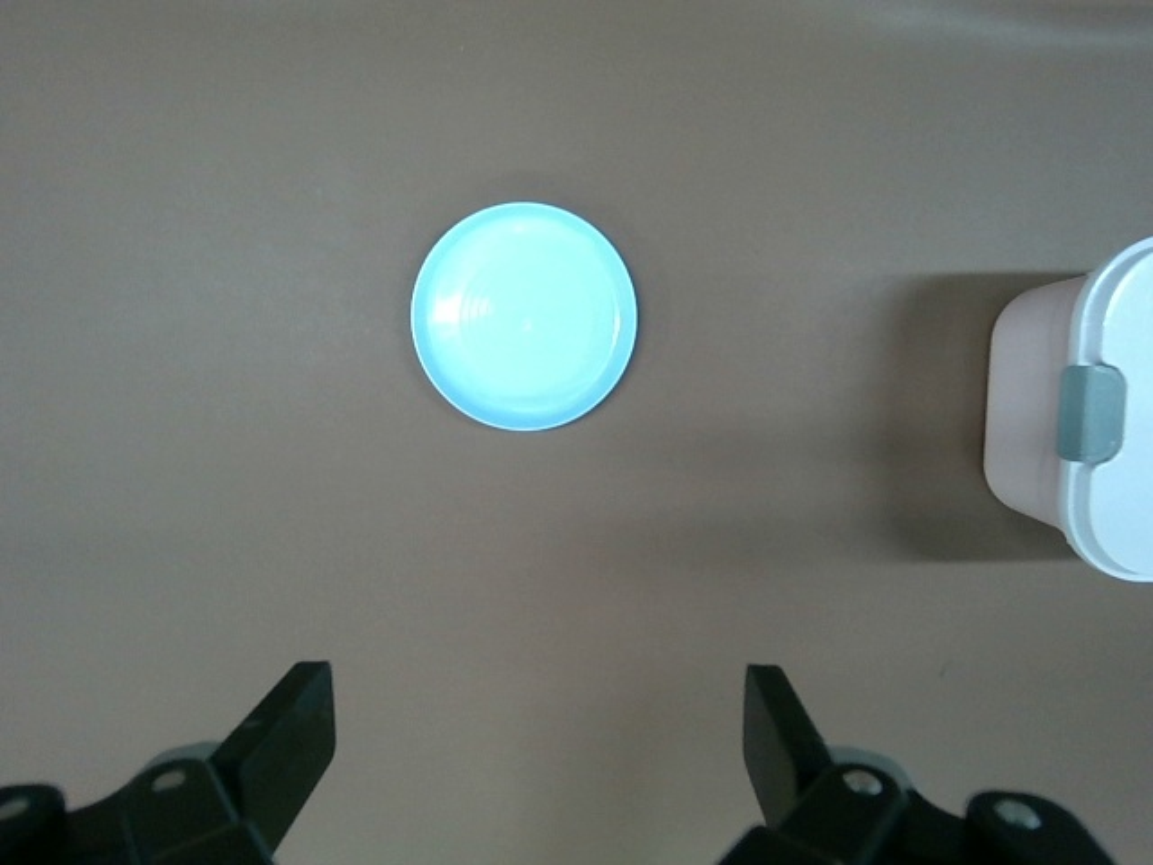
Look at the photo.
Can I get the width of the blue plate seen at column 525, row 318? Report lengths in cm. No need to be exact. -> 19 cm
